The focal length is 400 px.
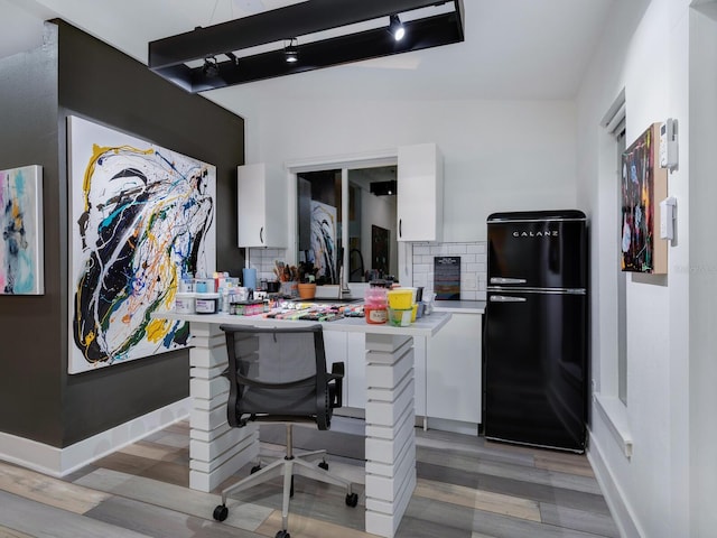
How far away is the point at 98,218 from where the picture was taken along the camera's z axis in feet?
8.86

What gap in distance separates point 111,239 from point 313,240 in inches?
75.6

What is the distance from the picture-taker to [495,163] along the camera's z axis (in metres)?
3.50

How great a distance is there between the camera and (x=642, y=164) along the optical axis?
164 centimetres

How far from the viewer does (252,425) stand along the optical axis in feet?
8.71

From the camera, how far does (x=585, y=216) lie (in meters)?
2.74

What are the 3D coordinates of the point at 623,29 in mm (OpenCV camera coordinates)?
(1319, -1190, 2004)

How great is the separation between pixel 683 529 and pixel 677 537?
0.06 metres

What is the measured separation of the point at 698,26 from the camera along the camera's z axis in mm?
1258

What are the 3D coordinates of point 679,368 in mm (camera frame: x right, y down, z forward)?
(1059, 327, 1328)

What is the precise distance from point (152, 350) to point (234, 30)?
94.6 inches

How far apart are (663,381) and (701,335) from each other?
12.1 inches

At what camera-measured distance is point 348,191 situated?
4117 mm

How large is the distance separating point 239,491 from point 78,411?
4.23 feet

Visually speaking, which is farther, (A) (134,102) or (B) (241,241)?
(B) (241,241)

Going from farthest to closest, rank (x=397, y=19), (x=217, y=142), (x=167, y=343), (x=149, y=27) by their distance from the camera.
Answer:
1. (x=217, y=142)
2. (x=167, y=343)
3. (x=149, y=27)
4. (x=397, y=19)

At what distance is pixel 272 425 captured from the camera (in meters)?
3.29

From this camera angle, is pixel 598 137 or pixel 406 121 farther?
pixel 406 121

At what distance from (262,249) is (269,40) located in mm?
2846

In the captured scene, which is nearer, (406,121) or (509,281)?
(509,281)

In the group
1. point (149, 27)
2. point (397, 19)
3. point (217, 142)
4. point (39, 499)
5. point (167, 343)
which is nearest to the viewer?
point (397, 19)

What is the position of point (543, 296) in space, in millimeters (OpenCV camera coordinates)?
(1289, 191, 2799)

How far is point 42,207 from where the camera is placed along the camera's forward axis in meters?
2.56
